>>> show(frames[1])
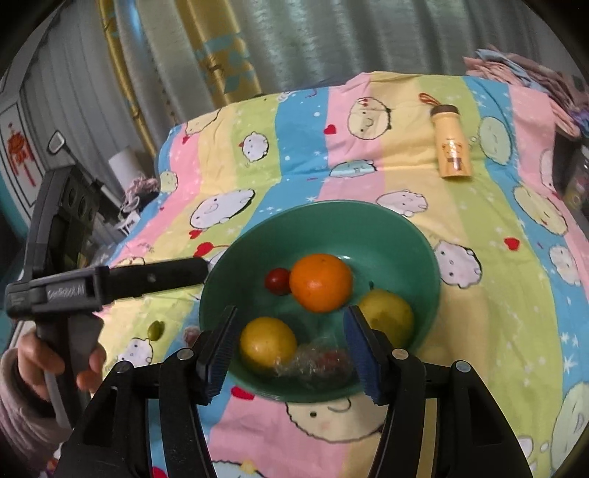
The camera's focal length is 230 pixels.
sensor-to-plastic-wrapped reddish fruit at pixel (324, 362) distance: 7 inches
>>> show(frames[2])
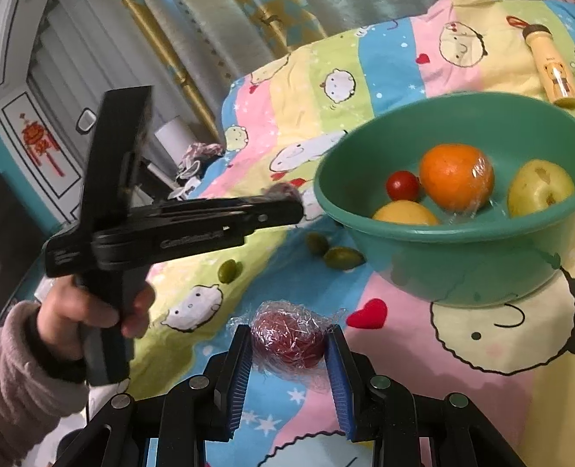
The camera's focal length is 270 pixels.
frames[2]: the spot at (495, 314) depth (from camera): 4 inches
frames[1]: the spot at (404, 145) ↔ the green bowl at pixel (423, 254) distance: 13 inches
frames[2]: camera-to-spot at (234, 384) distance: 3 inches
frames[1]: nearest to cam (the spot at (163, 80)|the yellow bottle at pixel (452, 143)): the yellow bottle at pixel (452, 143)
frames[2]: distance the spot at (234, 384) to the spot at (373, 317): 4 inches
